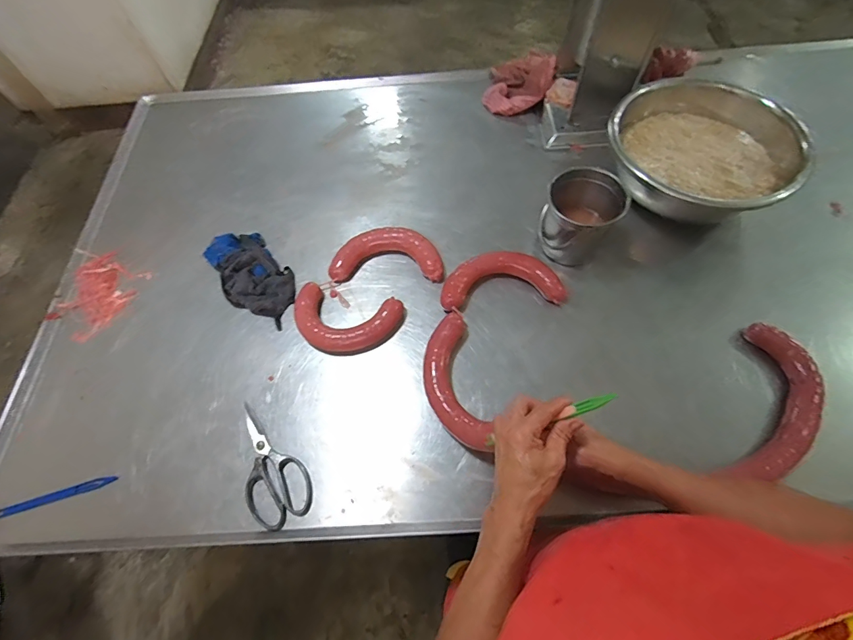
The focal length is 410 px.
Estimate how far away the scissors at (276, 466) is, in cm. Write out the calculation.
Edges: (244, 405), (276, 531)
Physical size across the line of sight ~ 20.5 cm
Size in pixels = sqrt((276 - 244)**2 + (531 - 405)**2) = 130 px
Distance from the camera = focal length * physical size / size in pixels = 410 * 20.5 / 130 = 64.7 cm
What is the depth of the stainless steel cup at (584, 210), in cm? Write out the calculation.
Edges: (612, 173), (544, 255)
Physical size across the line of sight ~ 19.5 cm
Size in pixels = sqrt((612 - 544)**2 + (255 - 173)**2) = 107 px
Distance from the camera = focal length * physical size / size in pixels = 410 * 19.5 / 107 = 74.7 cm
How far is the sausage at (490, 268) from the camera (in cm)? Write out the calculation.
Edges: (441, 293), (564, 286)
Physical size across the line of sight ~ 22.9 cm
Size in pixels = sqrt((564 - 441)**2 + (293 - 286)**2) = 123 px
Distance from the camera = focal length * physical size / size in pixels = 410 * 22.9 / 123 = 76.3 cm
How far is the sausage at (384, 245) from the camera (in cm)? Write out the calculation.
Edges: (329, 266), (444, 266)
Physical size across the line of sight ~ 22.6 cm
Size in pixels = 444 - 329 = 115 px
Distance from the camera = focal length * physical size / size in pixels = 410 * 22.6 / 115 = 80.6 cm
